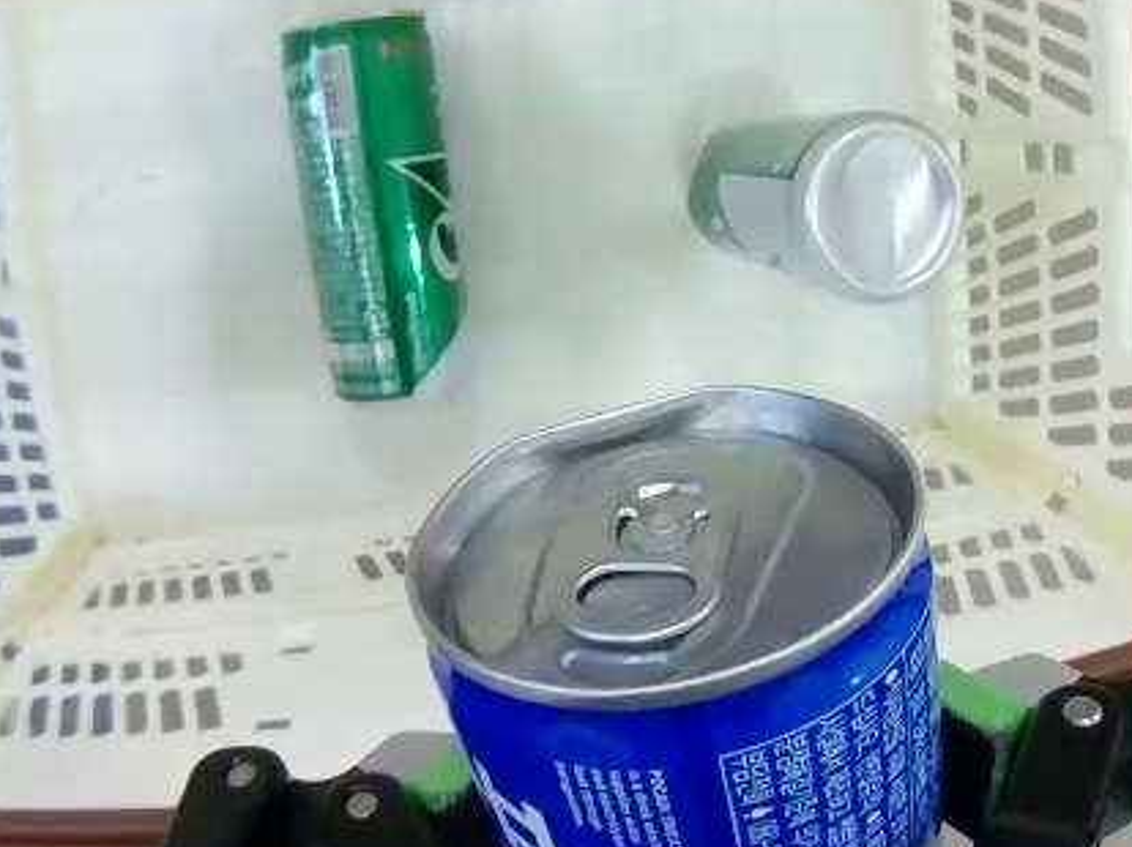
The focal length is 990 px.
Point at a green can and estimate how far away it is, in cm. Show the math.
Location: (373, 198)
Edges: (353, 19), (403, 396)
Size in pixels = √((403 − 353)² + (396 − 19)²) = 380 px
Real size ≈ 12.7 cm
Distance = focal length × real size ÷ size in pixels = 990 × 12.7 ÷ 380 = 33.1 cm
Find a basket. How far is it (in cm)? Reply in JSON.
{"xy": [1084, 203], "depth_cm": 28.8}
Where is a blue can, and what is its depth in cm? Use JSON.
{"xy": [684, 684], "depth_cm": 8.2}
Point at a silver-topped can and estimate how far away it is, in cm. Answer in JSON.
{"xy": [829, 198], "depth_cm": 25.4}
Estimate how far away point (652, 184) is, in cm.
37.8
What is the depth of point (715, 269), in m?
0.39
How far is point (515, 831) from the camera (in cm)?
9.4
